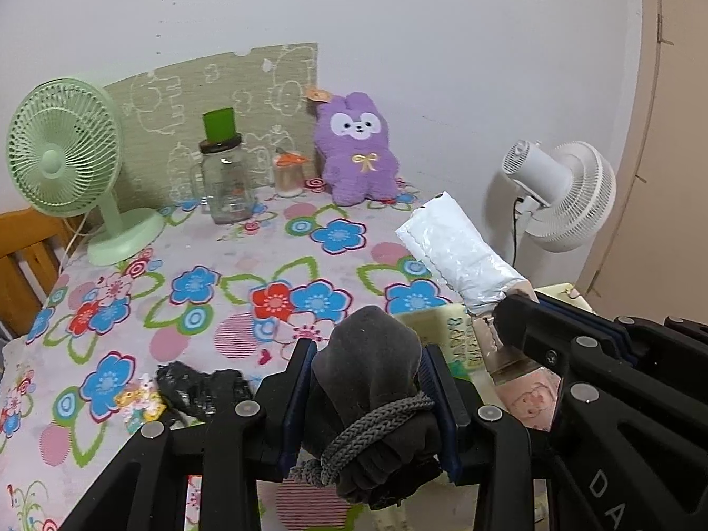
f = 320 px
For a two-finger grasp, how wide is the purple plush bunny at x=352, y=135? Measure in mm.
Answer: 120
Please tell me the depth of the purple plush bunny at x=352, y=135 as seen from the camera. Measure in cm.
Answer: 52.5
